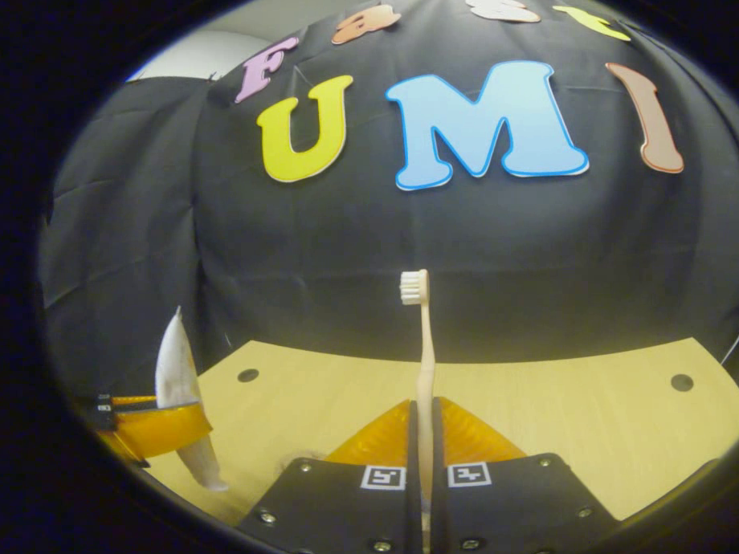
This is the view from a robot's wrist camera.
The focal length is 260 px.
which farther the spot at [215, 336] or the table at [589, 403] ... spot at [215, 336]
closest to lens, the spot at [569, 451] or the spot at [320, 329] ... spot at [569, 451]
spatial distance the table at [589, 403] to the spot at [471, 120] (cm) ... 58.7
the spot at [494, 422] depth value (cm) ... 28.3
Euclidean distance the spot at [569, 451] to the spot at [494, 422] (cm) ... 12.8
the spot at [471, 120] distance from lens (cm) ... 36.8
